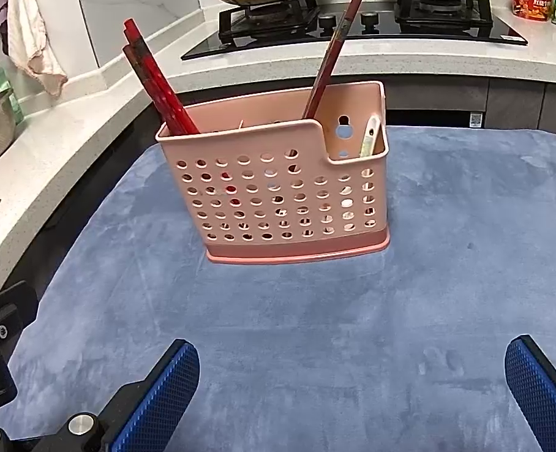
[request] Depth estimate for point (75, 226), please. I need it in m.
[reply] The picture puts point (75, 226) at a depth of 0.566 metres.
[request] How much distance separates the camera from point (432, 110)? I need it in m.
[reply] The picture puts point (432, 110) at a depth of 0.665 metres.
[request] Please give distance of point (484, 176) from point (540, 192). I need it in m.
[reply] Point (484, 176) and point (540, 192) are 0.072 metres apart.
[request] I want to know how far point (484, 176) is from the camera. I need it in m.
[reply] From where the picture was taken, point (484, 176) is about 0.397 metres away.
